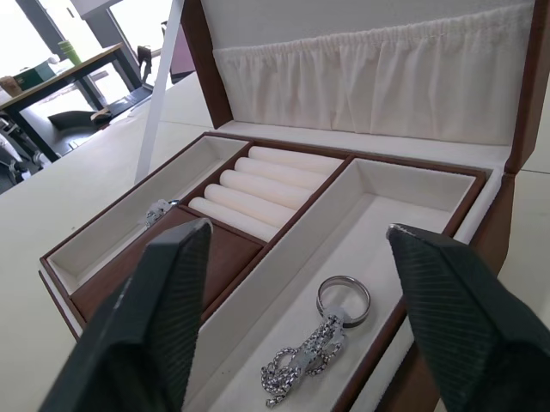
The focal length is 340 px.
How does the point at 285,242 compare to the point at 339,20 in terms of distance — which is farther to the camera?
the point at 339,20

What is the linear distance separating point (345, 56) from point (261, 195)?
93mm

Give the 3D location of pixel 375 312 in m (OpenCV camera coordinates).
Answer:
(0.042, 0.043, 0.136)

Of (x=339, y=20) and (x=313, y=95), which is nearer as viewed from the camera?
(x=339, y=20)

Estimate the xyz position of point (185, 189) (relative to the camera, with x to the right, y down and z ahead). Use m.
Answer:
(-0.073, -0.015, 0.276)

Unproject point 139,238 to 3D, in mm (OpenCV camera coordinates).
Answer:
(-78, 18, 194)

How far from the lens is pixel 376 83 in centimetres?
18.4

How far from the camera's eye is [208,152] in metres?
0.284

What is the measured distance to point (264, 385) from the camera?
0.419 ft

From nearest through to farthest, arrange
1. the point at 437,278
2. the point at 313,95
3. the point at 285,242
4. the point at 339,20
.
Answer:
the point at 437,278 → the point at 285,242 → the point at 339,20 → the point at 313,95

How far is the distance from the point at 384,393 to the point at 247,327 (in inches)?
2.73

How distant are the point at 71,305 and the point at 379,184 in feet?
0.567

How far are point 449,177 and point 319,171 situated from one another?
2.59 inches

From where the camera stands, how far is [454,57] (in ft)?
0.493

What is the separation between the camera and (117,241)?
250 mm

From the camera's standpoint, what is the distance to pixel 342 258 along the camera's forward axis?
0.535 ft

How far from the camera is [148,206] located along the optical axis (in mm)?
261

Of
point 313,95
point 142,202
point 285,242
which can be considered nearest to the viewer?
point 285,242

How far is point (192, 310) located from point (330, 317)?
0.242 ft

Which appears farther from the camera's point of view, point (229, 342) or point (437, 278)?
point (229, 342)

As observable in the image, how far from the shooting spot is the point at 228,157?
0.915 ft

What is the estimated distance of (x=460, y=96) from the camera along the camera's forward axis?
0.515 ft

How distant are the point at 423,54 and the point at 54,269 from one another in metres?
0.243
